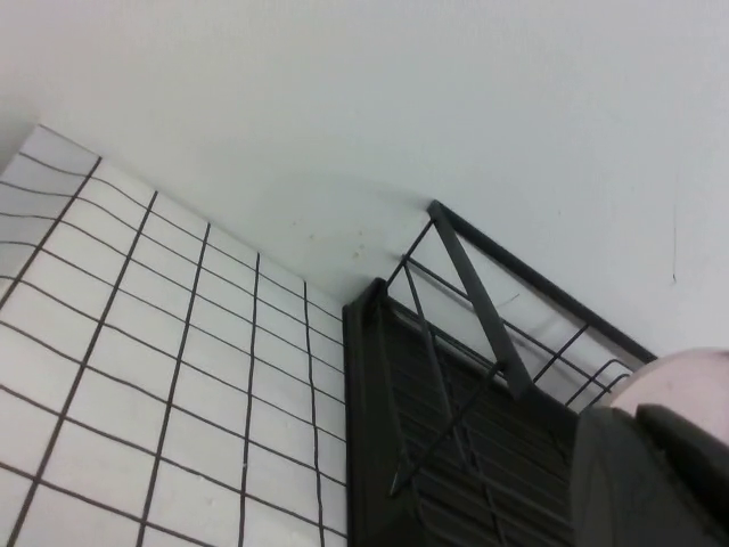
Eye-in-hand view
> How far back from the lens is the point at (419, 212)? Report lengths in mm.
601 mm.
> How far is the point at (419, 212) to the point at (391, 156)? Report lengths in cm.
5.7 cm.
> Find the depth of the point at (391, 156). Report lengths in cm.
57.4 cm.
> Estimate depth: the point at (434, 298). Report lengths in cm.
64.4 cm.
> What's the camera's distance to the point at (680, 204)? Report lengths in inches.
23.9 in.
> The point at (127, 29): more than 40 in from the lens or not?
No.
